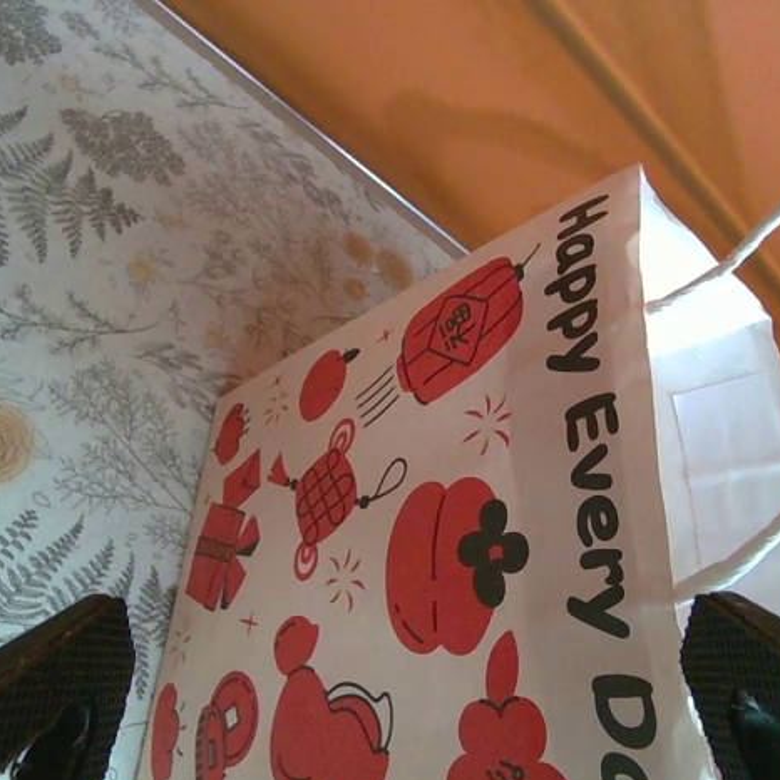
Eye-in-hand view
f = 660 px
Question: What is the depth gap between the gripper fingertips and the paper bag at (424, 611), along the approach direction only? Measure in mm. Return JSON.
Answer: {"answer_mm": 79}

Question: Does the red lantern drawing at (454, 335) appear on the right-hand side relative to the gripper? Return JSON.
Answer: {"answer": true}

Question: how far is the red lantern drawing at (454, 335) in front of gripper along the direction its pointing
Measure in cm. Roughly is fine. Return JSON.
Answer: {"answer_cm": 15}

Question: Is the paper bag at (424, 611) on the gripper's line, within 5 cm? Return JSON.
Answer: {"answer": false}

